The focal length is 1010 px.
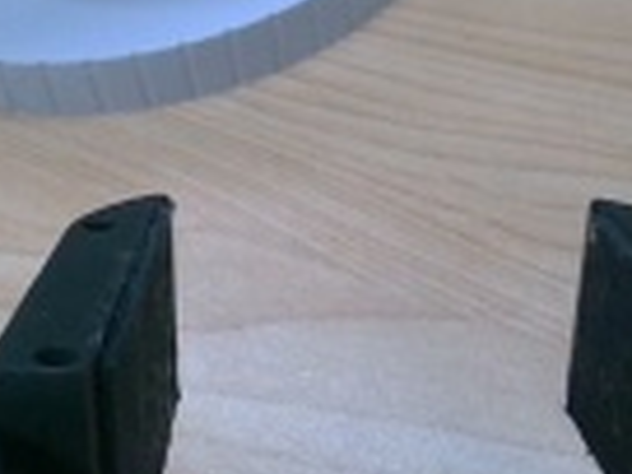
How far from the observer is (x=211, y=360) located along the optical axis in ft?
0.592

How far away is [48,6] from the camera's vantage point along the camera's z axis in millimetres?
226

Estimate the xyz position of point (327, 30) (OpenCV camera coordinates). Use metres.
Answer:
(0.003, -0.046, 0.227)

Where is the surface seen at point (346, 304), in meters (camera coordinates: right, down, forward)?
(0.005, 0.012, 0.186)

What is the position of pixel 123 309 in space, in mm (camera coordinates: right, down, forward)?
(-16, 6, 85)

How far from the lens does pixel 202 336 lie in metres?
0.184

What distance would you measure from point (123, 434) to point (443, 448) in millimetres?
96

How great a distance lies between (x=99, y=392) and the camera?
7.6 centimetres

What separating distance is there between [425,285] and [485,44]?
6.7cm

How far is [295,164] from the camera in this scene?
0.208 m

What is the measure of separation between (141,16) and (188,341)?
78 mm

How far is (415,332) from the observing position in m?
0.181

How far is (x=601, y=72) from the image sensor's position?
8.59 inches

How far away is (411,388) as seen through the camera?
17.4 centimetres

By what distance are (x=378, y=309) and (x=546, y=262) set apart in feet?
0.107

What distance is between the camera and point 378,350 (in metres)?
0.179
